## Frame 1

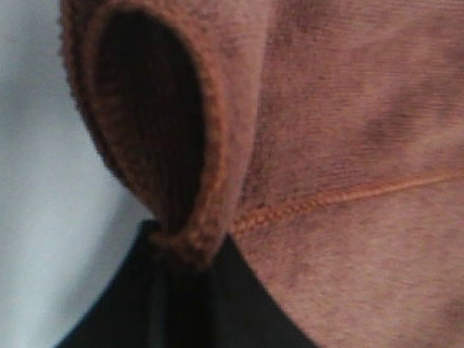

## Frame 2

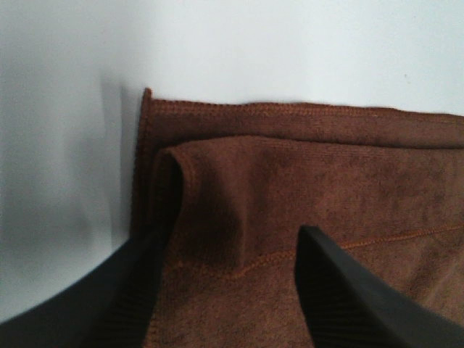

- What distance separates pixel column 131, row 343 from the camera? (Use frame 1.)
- About 3.1 inches from the camera.
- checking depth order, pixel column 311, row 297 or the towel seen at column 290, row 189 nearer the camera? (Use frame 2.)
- Closer: pixel column 311, row 297
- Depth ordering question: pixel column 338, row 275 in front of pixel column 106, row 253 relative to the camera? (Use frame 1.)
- No
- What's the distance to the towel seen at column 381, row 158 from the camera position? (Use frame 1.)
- It's about 7.5 inches away.
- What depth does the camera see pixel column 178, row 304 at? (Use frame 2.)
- That's 5.7 inches.
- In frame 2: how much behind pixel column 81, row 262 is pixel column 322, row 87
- That's about 2.2 inches.
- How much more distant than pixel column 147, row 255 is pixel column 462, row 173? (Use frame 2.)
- Pixel column 462, row 173 sits 5.9 inches further back.
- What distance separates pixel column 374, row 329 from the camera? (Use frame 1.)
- Maybe 8.2 inches.
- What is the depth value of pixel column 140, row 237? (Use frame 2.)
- Roughly 4.1 inches.
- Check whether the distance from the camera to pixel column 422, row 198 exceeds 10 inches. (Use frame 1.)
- No
